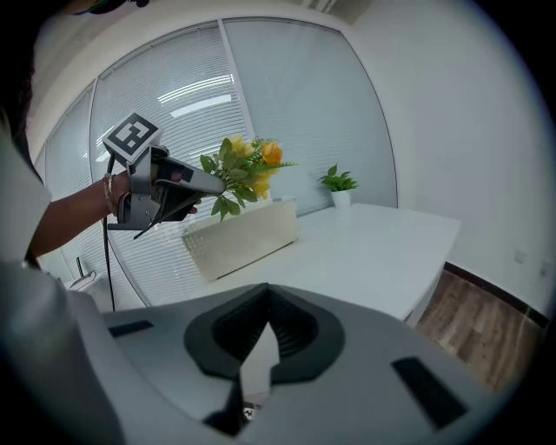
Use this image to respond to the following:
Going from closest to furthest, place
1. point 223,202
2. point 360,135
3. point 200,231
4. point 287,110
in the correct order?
1. point 223,202
2. point 200,231
3. point 287,110
4. point 360,135

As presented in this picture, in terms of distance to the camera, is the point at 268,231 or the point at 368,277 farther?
the point at 268,231

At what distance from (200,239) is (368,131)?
114.4 centimetres

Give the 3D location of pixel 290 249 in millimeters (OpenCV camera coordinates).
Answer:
(48, 83, 382)

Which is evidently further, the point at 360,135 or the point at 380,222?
the point at 360,135

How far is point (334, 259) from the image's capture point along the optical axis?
28.2 cm

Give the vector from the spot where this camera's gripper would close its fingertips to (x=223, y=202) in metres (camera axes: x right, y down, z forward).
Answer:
(-0.083, -0.087, 0.117)

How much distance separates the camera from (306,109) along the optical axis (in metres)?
0.60

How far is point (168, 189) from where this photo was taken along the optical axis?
0.531ft

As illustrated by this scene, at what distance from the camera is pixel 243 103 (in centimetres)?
51.5

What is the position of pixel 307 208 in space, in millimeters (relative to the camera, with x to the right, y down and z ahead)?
(190, -77, 725)

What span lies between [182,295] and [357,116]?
1667 millimetres

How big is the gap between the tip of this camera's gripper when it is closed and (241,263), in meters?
0.25

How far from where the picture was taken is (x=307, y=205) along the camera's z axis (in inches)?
28.40

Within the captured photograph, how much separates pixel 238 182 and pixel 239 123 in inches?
21.41

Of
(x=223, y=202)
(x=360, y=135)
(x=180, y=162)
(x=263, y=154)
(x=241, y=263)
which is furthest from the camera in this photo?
(x=360, y=135)

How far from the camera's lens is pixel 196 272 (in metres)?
0.67

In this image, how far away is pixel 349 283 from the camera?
20.2 cm

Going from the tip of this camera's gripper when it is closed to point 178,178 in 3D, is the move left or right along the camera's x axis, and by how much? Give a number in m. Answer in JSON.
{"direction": "left", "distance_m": 0.124}

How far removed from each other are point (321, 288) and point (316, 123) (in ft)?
2.65

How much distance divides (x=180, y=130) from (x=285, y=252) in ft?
2.47

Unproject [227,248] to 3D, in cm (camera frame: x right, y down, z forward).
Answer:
(-11.7, 6.6, 31.3)

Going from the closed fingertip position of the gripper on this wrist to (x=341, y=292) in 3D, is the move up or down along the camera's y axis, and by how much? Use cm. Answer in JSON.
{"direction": "down", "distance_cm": 6.6}

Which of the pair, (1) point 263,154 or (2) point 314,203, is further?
(2) point 314,203

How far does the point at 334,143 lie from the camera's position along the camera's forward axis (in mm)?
672

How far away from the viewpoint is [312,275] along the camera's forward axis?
0.840 ft

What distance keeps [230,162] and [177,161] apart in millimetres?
83
